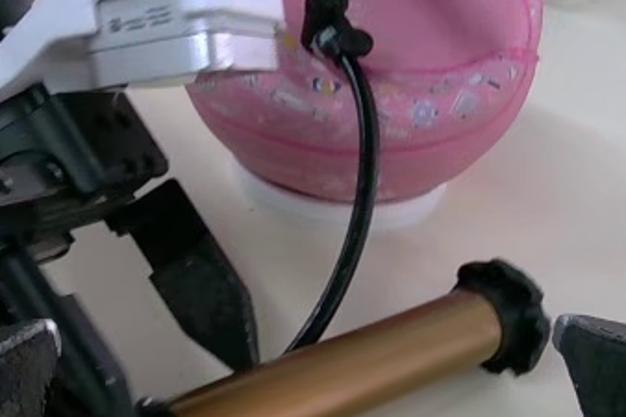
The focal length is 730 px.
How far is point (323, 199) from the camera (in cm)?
34.7
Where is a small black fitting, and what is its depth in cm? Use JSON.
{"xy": [517, 299], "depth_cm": 26.9}
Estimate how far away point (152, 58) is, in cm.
16.4
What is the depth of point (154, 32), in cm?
16.2
